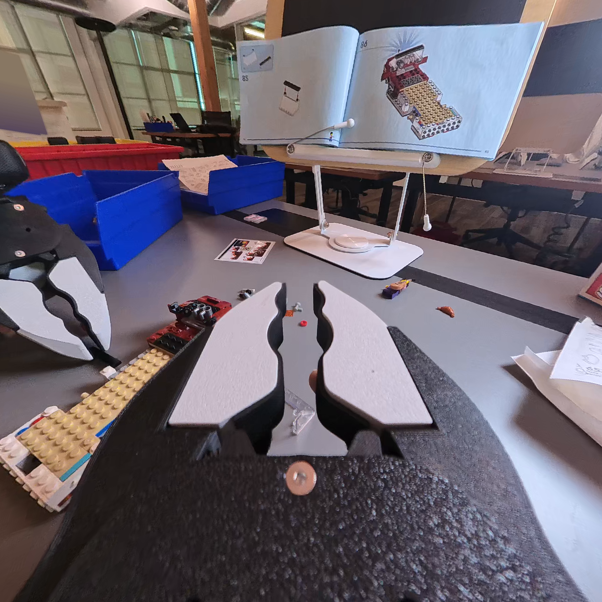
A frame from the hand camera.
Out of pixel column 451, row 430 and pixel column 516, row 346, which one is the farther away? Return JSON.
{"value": "pixel column 516, row 346"}

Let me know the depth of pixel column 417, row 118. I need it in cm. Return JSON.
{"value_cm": 30.2}

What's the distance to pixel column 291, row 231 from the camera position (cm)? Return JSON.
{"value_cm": 54.4}

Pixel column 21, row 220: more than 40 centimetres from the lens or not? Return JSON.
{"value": false}

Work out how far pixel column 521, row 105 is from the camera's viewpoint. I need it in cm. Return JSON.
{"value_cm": 114.2}

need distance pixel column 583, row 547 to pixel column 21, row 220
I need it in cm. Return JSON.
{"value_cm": 45.1}

